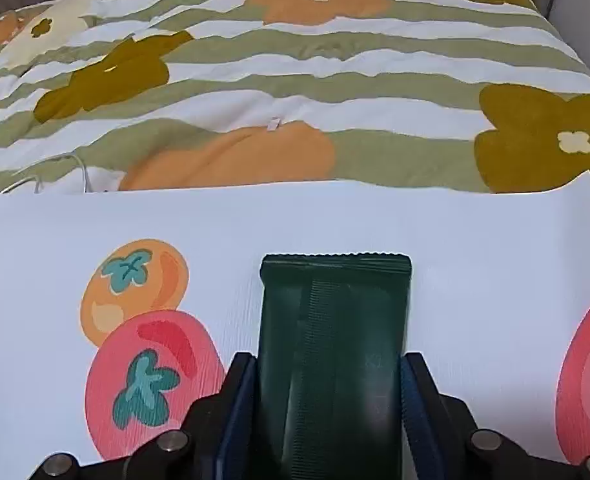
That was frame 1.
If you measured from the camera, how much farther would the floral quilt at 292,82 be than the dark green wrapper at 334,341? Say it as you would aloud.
Thirty-three centimetres
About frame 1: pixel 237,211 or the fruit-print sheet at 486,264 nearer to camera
The fruit-print sheet at 486,264
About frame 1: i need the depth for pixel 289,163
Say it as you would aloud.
Thirty-six centimetres
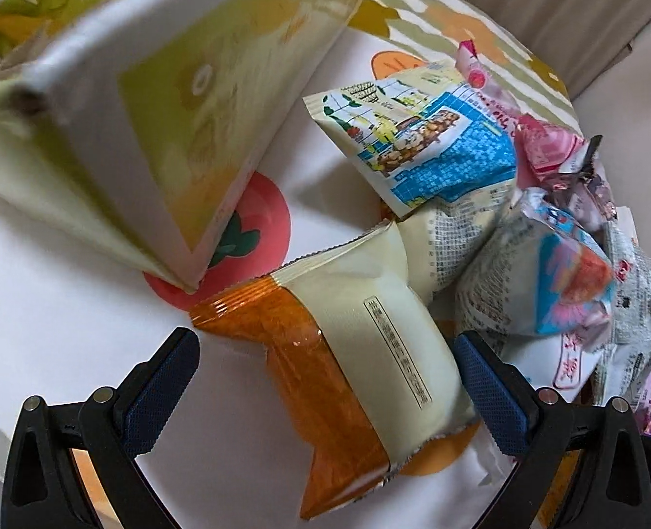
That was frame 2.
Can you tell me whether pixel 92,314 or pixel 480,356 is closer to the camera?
Pixel 480,356
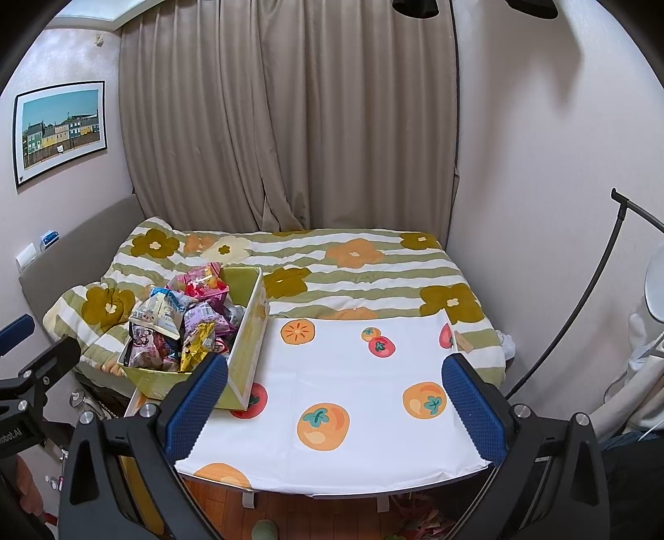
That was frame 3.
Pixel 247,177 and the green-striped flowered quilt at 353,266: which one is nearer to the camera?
The green-striped flowered quilt at 353,266
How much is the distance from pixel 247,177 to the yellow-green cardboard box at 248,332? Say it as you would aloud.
One hundred three centimetres
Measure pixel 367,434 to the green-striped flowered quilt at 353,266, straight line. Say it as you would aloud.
Seventy-three centimetres
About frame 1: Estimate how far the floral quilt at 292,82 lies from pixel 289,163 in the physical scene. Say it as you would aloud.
Thirteen centimetres
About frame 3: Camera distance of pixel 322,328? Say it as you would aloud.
Fifty centimetres
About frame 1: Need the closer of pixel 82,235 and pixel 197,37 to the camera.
Pixel 82,235
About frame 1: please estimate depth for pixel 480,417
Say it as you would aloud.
Nine centimetres
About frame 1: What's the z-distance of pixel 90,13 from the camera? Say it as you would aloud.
Sixty-four centimetres
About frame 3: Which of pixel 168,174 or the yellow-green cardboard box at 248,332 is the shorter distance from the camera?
The yellow-green cardboard box at 248,332
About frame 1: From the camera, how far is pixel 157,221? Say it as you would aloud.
Thirteen centimetres
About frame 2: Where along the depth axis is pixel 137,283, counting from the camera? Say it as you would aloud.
Twelve centimetres
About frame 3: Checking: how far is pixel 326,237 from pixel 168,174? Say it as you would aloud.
Ninety-nine centimetres
